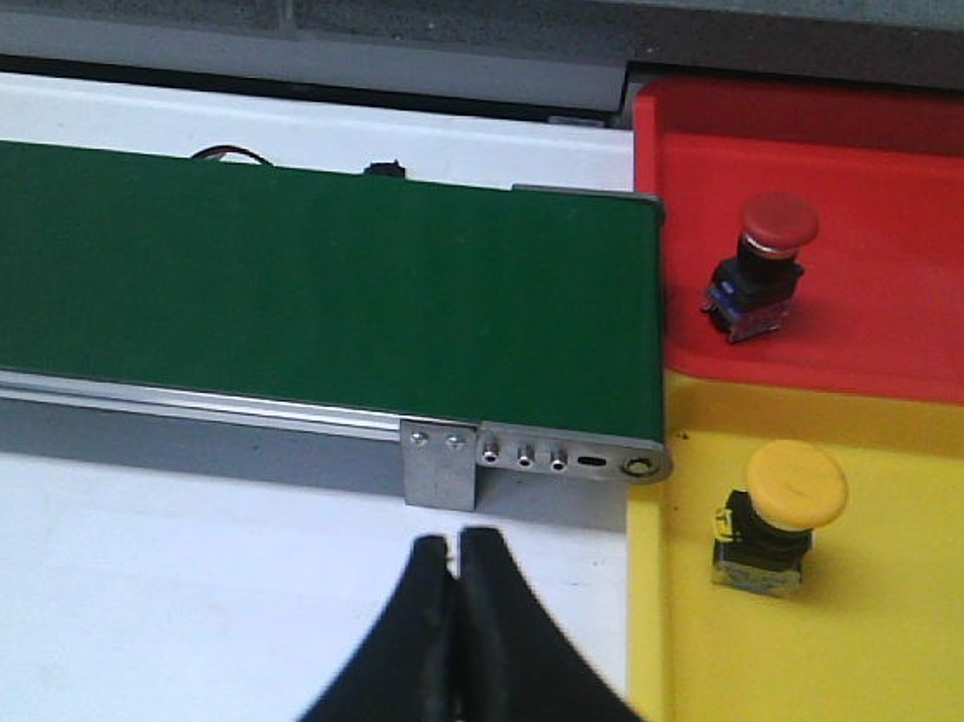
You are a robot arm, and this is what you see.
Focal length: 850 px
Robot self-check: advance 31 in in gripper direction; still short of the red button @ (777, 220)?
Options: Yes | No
No
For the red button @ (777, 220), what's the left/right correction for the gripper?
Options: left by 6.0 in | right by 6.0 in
right by 6.0 in
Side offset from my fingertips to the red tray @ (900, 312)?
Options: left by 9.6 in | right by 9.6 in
right by 9.6 in
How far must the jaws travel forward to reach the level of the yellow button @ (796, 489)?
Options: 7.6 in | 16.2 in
7.6 in
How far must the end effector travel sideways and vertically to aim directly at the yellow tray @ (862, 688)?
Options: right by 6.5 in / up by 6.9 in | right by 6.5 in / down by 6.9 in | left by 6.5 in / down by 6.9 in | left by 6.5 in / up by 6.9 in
right by 6.5 in / down by 6.9 in
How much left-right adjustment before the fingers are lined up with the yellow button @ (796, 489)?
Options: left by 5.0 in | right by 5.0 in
right by 5.0 in
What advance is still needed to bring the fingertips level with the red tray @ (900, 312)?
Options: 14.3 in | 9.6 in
14.3 in
